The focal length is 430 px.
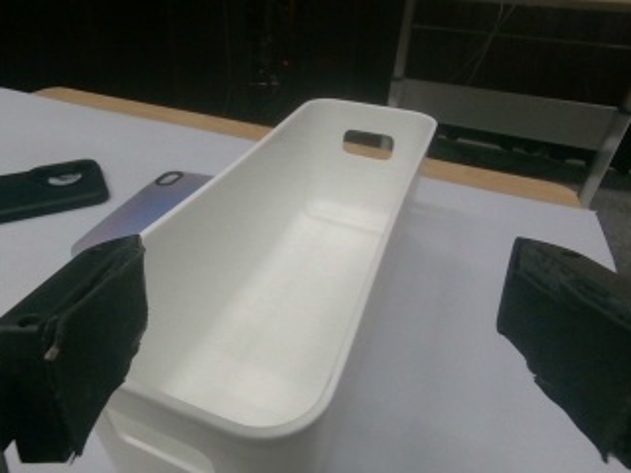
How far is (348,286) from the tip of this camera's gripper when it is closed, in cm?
18.7

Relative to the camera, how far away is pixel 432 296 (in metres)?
0.31

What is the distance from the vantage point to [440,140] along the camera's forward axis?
2.13m

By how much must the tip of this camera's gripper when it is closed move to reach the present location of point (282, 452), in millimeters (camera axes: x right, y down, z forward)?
(-8, 51, 5)

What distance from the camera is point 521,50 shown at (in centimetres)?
170.9

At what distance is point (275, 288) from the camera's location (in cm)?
28.9

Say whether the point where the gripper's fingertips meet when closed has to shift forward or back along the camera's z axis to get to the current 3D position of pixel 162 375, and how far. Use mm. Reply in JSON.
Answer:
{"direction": "forward", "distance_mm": 101}

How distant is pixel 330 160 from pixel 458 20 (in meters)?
1.63

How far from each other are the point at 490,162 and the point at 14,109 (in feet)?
6.15

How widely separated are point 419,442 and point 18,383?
8.06 inches

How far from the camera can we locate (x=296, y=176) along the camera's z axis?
0.34 m

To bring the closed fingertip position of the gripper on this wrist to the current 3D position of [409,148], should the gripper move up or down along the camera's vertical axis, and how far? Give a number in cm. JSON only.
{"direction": "up", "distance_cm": 7.5}

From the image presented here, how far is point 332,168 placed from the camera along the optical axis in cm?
36.0

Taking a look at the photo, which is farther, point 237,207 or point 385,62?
point 385,62

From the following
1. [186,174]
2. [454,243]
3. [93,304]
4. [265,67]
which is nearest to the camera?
[93,304]

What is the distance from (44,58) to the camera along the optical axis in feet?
4.39

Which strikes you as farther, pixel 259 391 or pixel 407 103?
pixel 407 103

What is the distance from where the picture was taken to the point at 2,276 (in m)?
0.28

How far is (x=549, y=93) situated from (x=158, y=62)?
151.9 cm

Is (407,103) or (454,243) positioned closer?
(454,243)

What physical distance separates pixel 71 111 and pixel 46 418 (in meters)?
0.60

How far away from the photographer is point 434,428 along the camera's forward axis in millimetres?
226

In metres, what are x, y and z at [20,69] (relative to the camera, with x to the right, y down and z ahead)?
(-0.931, -0.527, 1.266)

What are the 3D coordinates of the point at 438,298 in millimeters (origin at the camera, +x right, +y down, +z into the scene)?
(85, 43, 306)

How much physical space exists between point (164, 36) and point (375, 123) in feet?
4.59

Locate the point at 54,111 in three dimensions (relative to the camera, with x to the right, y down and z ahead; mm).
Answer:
(-351, -168, 544)

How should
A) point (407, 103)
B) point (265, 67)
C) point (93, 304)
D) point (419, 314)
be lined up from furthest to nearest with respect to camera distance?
1. point (265, 67)
2. point (407, 103)
3. point (419, 314)
4. point (93, 304)
